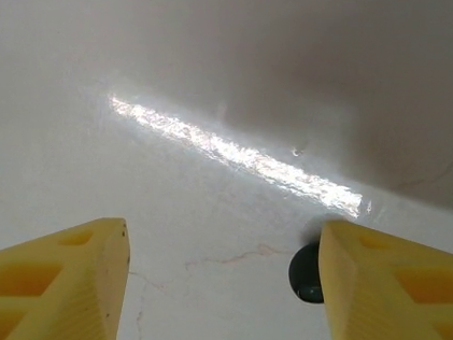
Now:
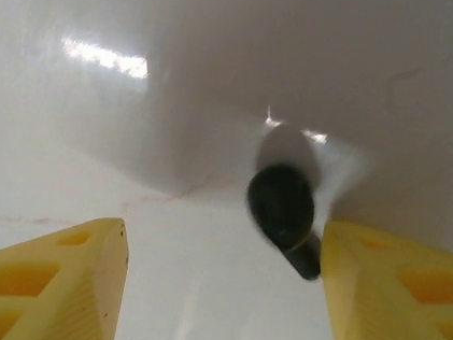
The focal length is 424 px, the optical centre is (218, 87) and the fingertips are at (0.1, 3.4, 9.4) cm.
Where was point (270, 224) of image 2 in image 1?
[304, 284]
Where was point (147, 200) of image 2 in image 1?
[205, 261]
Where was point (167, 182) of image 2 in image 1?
[223, 247]
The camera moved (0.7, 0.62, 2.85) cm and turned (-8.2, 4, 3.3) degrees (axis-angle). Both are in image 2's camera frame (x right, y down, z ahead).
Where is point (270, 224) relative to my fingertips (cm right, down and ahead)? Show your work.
Same point in image 1: (304, 284)
Lens distortion: too large to triangulate
Depth ≈ 8.0 cm
Right of the camera = (x − centre x) × depth ÷ focal length = (270 − 218) × 8.0 ÷ 424 = 1.0 cm
Down from the camera = (y − centre y) × depth ÷ focal length = (224 − 87) × 8.0 ÷ 424 = 2.6 cm
Offset = (right, down, depth) − fingertips = (1.0, 2.6, 8.0) − (0.1, 3.4, 9.4) = (0.9, -0.8, -1.4) cm
Between the fingers? maybe
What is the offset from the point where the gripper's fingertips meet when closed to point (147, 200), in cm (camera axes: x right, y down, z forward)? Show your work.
Same point in image 1: (205, 261)
Lens distortion: small
Without the rotation = (205, 261) rotated by (8.2, -4, -3.3) degrees = (184, 195)
Shift in x = 184 − 147 = 37 px
Pixels from centre = 184 − 218 = -34 px
Depth = (focal length × move right − pixels from centre × move ahead) ÷ shift = (424 × 0.7 − (-34) × 2.85) ÷ 37 = (296.8 − (-96.9)) ÷ 37 = 393.7 ÷ 37 = 10.6 cm
Right of the camera = (x − centre x) × depth ÷ focal length = (147 − 218) × 10.6 ÷ 424 = -1.8 cm
Down from the camera = (y − centre y) × depth ÷ focal length = (200 − 87) × 10.6 ÷ 424 = 2.8 cm
Offset = (right, down, depth) − fingertips = (-1.8, 2.8, 10.6) − (0.1, 3.4, 9.4) = (-1.9, -0.6, 1.2) cm
Between the fingers? maybe
